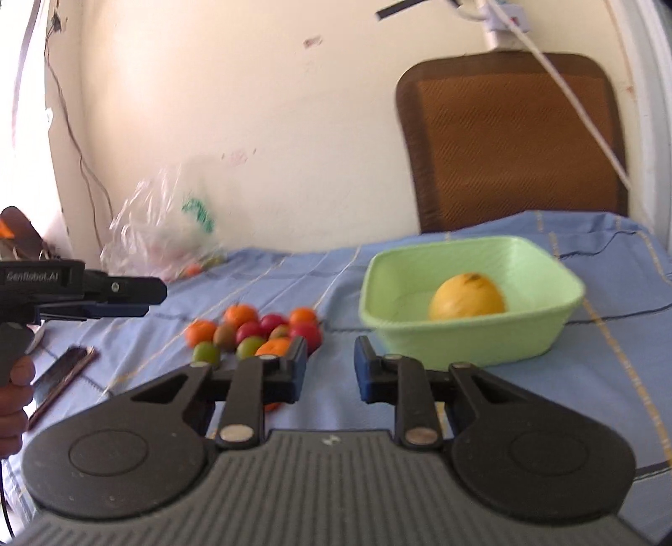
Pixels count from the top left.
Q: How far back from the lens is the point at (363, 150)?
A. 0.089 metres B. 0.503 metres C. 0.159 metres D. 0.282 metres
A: B
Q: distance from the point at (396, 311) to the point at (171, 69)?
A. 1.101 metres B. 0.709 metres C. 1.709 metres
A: B
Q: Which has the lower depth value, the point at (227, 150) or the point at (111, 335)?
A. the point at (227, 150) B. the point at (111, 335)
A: B
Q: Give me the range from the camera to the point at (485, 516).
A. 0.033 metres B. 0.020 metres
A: A
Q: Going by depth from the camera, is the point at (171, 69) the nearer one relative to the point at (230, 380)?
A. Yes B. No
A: B
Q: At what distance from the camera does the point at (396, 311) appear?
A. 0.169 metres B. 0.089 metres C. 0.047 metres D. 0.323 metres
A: D
